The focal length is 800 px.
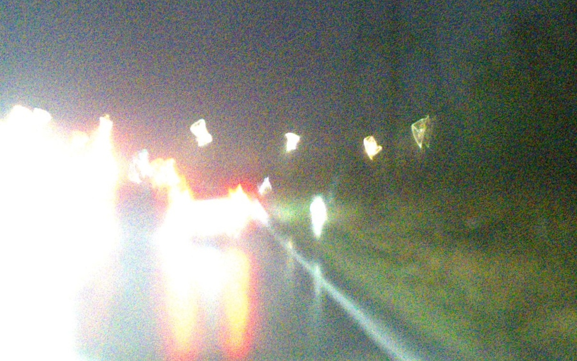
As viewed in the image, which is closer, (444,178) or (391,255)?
(391,255)

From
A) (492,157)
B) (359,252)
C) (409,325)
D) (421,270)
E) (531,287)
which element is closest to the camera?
(409,325)

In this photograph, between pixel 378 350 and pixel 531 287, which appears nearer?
pixel 378 350

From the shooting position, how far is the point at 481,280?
510 inches

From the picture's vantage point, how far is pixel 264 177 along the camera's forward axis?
5572 cm

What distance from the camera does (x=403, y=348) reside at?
24.7 feet

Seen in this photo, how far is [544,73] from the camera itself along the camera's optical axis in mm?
20059

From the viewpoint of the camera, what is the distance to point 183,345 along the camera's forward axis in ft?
24.3

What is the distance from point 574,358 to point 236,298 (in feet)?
36.2

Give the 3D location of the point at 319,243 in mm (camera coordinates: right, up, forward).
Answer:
(755, -1443, 19648)

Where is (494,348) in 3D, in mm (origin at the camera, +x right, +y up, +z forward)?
(1935, -1508, 7723)

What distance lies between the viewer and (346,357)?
22.7ft

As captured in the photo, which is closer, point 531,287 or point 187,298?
point 531,287

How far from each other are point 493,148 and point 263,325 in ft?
51.6

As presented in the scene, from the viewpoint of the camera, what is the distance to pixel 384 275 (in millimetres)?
13263

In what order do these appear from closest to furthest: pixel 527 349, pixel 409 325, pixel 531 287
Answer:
pixel 527 349
pixel 409 325
pixel 531 287

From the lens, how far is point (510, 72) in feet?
72.1

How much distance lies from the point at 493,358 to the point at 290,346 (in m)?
1.82

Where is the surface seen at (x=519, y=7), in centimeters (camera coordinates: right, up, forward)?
(1395, 996, 4928)

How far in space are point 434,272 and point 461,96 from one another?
15.9m

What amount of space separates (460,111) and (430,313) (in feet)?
70.0

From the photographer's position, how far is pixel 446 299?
36.0 ft

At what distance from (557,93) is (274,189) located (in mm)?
37393
